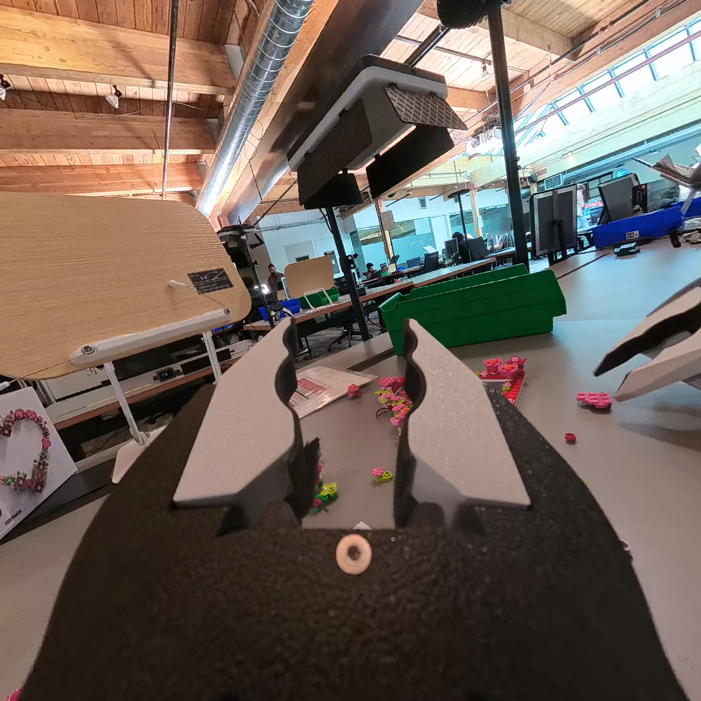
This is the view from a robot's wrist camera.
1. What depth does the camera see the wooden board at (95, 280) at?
Roughly 392mm.
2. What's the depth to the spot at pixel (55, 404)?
Roughly 1684mm.
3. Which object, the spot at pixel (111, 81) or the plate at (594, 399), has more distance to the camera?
The spot at pixel (111, 81).
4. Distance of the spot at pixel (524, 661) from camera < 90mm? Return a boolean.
True
